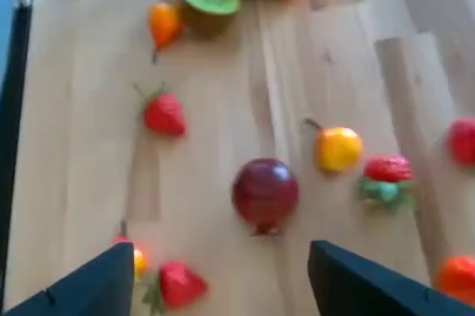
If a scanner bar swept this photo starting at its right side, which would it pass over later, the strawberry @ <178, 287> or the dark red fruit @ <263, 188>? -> The strawberry
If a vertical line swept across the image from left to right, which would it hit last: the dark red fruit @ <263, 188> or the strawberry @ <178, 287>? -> The dark red fruit
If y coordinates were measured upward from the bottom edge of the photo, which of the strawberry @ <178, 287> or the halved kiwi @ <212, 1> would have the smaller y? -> The strawberry
